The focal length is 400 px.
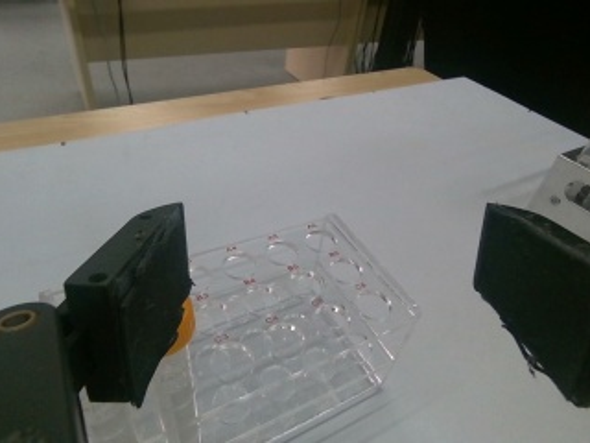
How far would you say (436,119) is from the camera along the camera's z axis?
1.730 feet

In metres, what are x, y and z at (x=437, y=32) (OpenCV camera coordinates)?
(0.519, -0.687, 1.451)

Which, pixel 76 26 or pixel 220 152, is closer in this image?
pixel 220 152

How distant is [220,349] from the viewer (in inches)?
6.58

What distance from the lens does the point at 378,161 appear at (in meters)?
0.428

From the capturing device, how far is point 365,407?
0.225 metres

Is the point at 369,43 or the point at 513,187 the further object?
the point at 369,43

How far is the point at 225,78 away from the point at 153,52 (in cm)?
79.3

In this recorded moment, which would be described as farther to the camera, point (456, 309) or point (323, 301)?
point (456, 309)

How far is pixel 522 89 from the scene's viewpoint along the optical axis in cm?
118.9

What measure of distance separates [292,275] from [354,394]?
85 mm

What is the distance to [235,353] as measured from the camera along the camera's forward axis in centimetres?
16.7

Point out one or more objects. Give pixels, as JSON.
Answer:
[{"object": "orange cap", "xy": [187, 325]}, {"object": "clear plastic rack", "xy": [306, 312]}]

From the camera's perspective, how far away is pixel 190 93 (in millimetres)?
2039

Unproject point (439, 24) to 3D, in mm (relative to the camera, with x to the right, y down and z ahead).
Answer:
(521, -707, 1437)

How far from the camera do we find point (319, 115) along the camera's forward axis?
1.625 feet

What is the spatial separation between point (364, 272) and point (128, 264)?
0.505 ft

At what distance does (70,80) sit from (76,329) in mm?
2439
